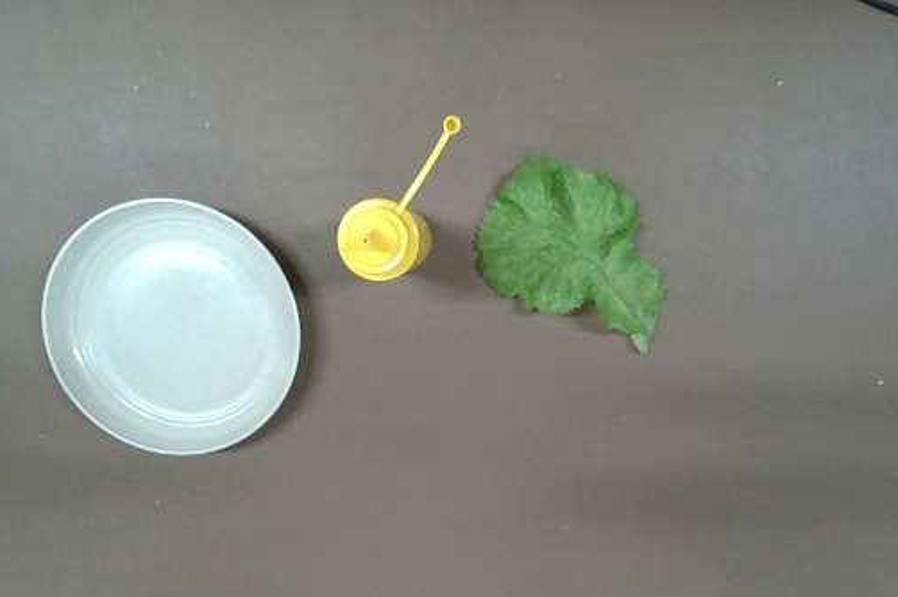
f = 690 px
Going left to right through the image, is the yellow squeeze bottle located at (383, 238) the first of the yellow squeeze bottle located at (383, 238) and the lettuce leaf located at (559, 229) you would count?
Options: yes | no
Answer:
yes
Going straight to the yellow squeeze bottle located at (383, 238) from the lettuce leaf located at (559, 229), does the wrist move toward the image's right or left side?
Options: left | right
Answer:
left
